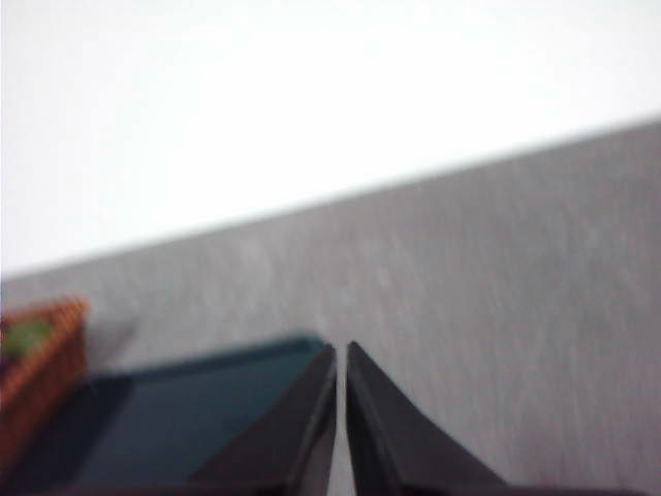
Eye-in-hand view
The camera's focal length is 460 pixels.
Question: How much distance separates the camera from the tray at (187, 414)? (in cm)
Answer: Looks like 38.4 cm.

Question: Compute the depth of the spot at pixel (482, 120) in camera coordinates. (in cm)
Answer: I'd estimate 67.3 cm.

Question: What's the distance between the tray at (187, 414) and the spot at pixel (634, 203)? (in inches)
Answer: approx 18.8 in

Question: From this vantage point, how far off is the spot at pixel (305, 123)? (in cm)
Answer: Depth: 69.1 cm.

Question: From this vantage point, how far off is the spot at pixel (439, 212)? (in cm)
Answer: Somewhere near 59.5 cm.

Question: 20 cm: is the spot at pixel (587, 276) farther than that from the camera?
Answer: Yes.

